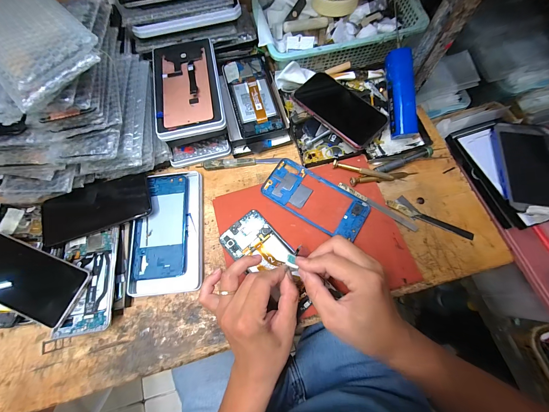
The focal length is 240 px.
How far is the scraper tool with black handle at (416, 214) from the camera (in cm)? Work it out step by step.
Edge pixels: (392, 200), (473, 240)
Actual span ≈ 13.5 cm
Span in the image = √((473 − 392)² + (240 − 200)²) = 90 px
Depth = focal length × actual span / span in the image = 240 × 13.5 / 90 = 36.0 cm
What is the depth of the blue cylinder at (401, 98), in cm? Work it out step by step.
Edge pixels: (397, 48), (405, 137)
Actual span ≈ 14.2 cm
Span in the image = √((405 − 397)² + (137 − 48)²) = 89 px
Depth = focal length × actual span / span in the image = 240 × 14.2 / 89 = 38.3 cm
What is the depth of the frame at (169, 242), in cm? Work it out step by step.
Edge pixels: (163, 174), (163, 295)
Actual span ≈ 18.2 cm
Span in the image = 295 − 174 = 121 px
Depth = focal length × actual span / span in the image = 240 × 18.2 / 121 = 36.1 cm
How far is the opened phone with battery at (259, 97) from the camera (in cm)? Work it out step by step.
Edge pixels: (240, 58), (265, 134)
Actual span ≈ 13.9 cm
Span in the image = √((265 − 240)² + (134 − 58)²) = 80 px
Depth = focal length × actual span / span in the image = 240 × 13.9 / 80 = 41.7 cm
